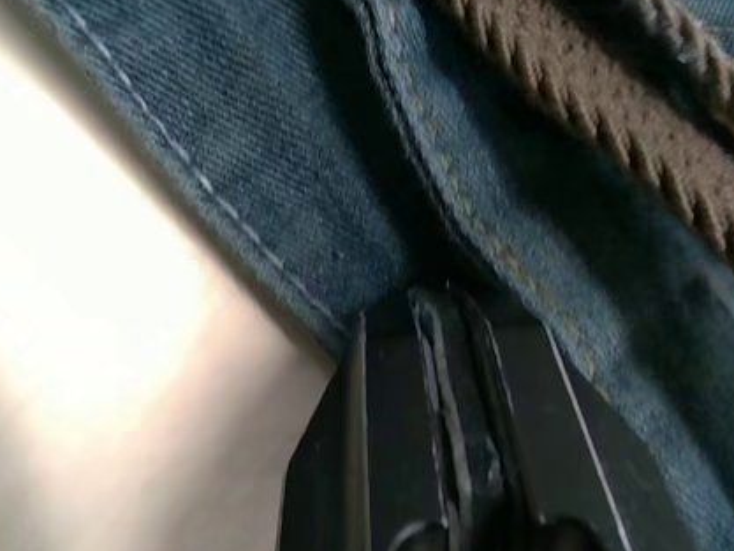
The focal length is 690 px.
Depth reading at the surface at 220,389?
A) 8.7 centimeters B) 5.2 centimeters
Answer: A) 8.7 centimeters
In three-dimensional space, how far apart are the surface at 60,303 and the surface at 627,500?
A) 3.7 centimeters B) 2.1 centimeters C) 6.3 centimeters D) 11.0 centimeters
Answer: C) 6.3 centimeters
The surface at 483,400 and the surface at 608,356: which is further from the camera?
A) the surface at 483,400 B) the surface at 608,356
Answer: B) the surface at 608,356
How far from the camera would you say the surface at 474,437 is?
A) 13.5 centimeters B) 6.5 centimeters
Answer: B) 6.5 centimeters
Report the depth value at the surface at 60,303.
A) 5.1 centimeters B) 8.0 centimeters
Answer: B) 8.0 centimeters
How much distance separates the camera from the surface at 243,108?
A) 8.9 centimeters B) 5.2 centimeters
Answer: A) 8.9 centimeters
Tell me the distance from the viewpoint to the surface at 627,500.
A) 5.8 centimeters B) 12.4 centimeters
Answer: A) 5.8 centimeters
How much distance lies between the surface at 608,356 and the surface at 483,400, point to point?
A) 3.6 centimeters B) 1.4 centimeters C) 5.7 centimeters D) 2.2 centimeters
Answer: A) 3.6 centimeters
